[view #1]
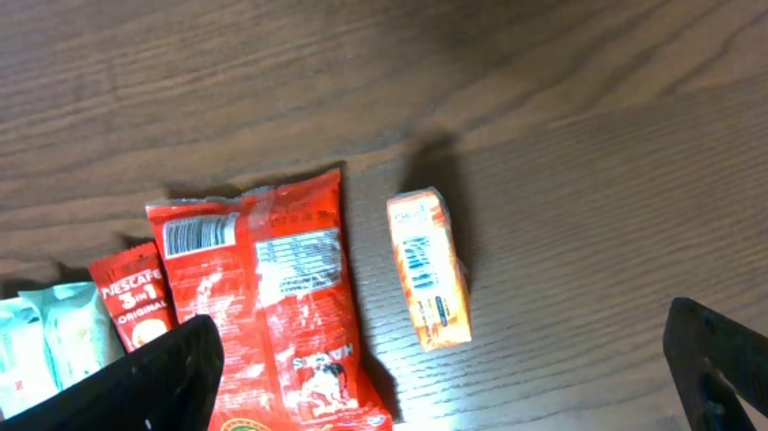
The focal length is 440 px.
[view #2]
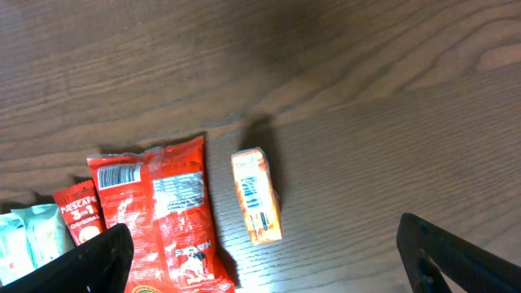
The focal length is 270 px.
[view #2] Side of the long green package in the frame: left.
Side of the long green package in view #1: left.
